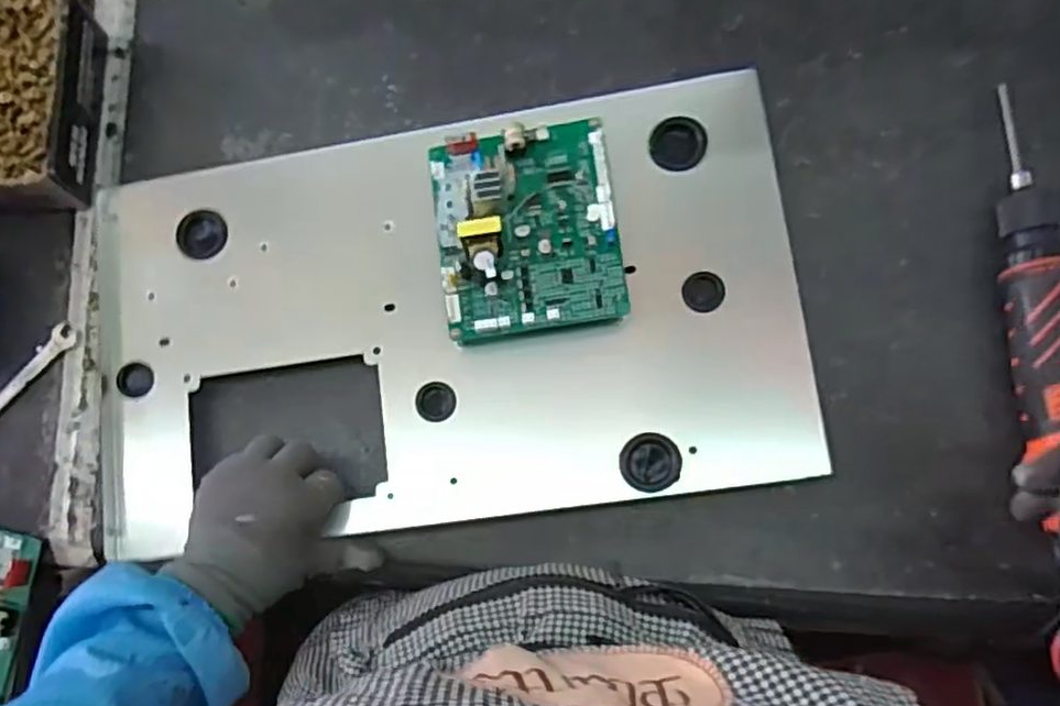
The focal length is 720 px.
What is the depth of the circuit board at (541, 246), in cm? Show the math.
Edge pixels: (510, 125), (543, 332)
Real size ≈ 15.2 cm
Size in pixels = √((543 - 510)² + (332 - 125)²) = 210 px
Depth = focal length × real size / size in pixels = 720 × 15.2 / 210 = 52.1 cm
